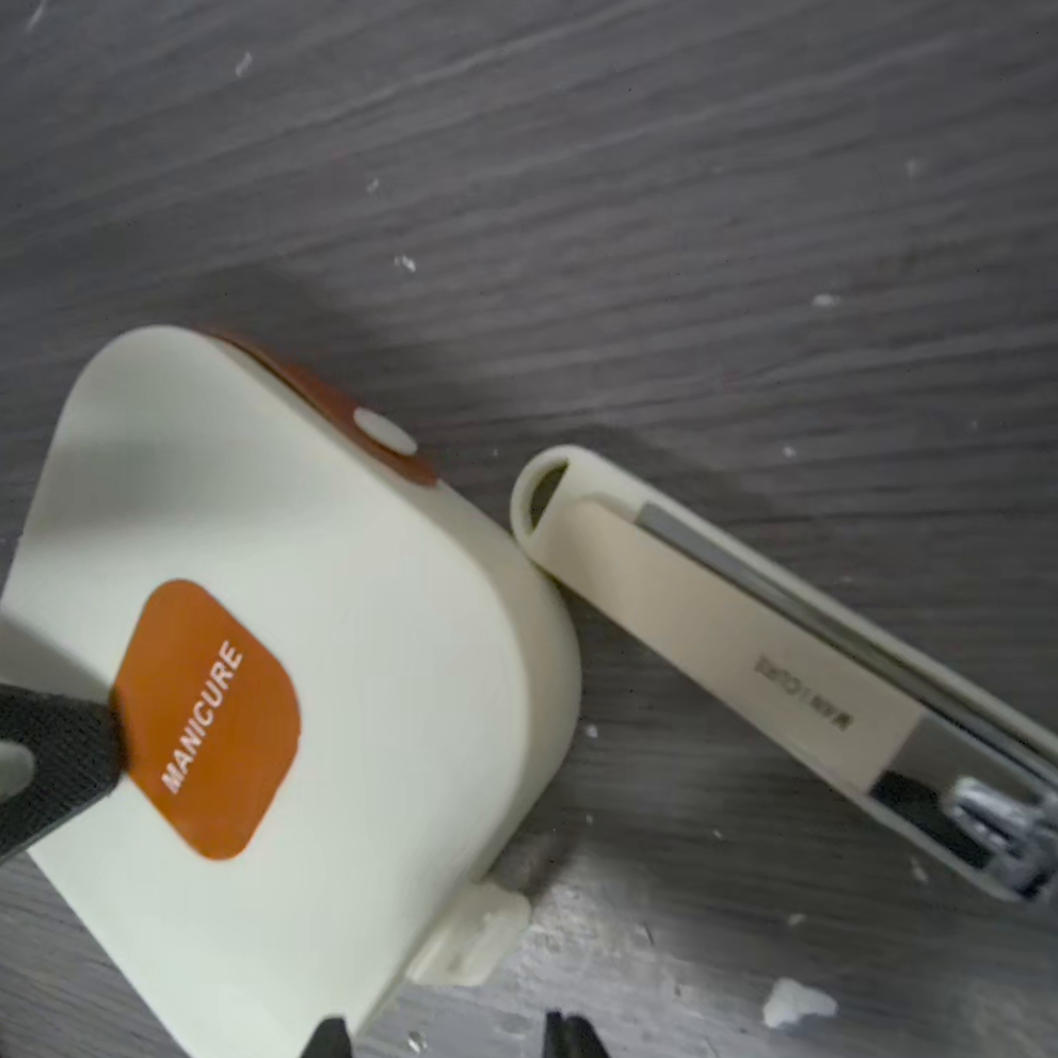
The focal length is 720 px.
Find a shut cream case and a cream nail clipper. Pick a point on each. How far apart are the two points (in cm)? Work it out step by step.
Shut cream case: at (365, 658), depth: about 10.8 cm
Cream nail clipper: at (807, 669), depth: about 9.6 cm
Gap across the image: about 6.1 cm
Depth gap = 10.8 - 9.6 = 1.2 cm
Total distance = sqrt(gap across the image^2 + depth gap^2) = sqrt(6.1^2 + 1.2^2) = 6.2 cm
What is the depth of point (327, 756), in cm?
11.3
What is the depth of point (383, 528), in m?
0.104
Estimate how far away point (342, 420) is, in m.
0.115
